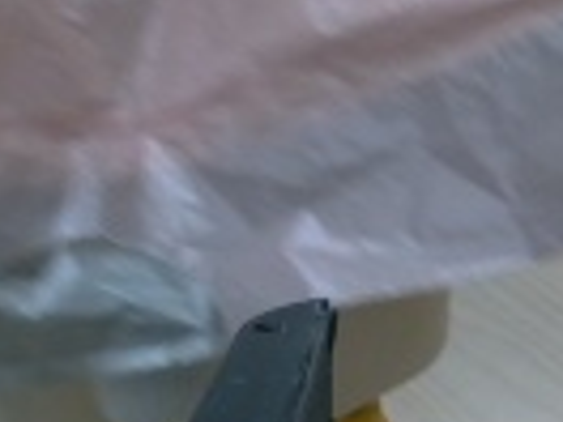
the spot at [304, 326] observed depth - 10 cm
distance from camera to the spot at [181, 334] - 13 cm
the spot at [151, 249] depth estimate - 13 cm
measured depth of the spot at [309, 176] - 13 cm
